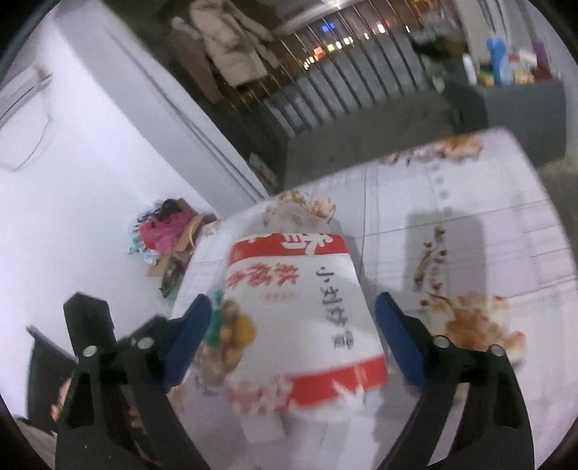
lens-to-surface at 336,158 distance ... 150.5cm
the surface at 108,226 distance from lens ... 101.1cm
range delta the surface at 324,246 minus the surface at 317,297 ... 3.7cm
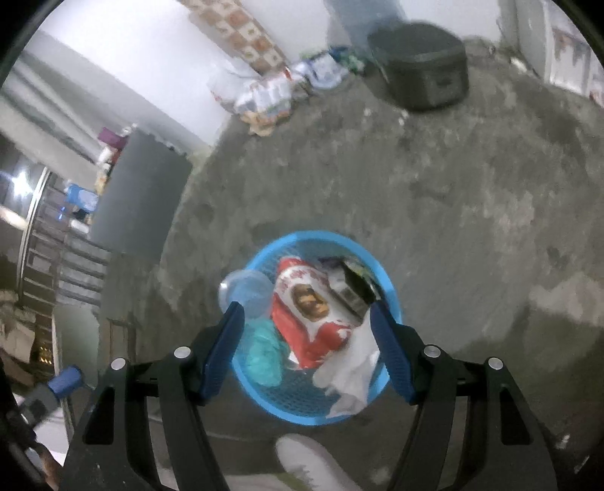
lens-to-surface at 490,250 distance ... 34.9cm
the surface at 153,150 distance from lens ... 83.8cm
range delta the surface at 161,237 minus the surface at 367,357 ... 72.7cm
